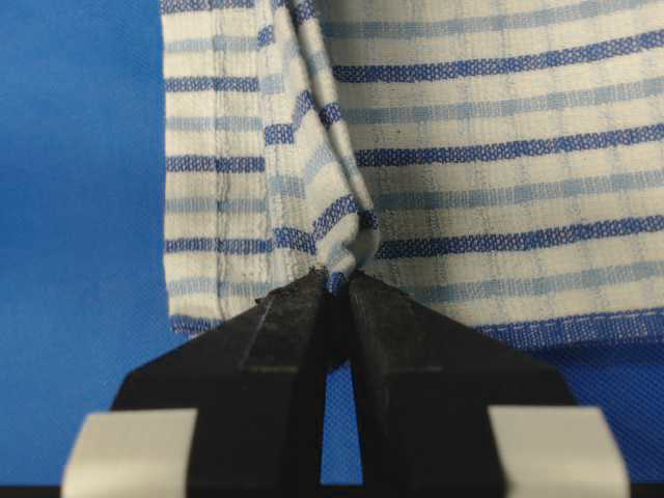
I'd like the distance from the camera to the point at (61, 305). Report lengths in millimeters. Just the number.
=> 198
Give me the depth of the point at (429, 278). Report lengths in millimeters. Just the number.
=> 177
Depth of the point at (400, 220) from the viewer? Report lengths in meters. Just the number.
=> 0.178
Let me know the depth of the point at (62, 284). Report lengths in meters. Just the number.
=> 0.199
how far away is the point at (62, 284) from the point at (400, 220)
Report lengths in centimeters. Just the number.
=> 10.1
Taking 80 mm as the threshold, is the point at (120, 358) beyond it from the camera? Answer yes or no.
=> yes
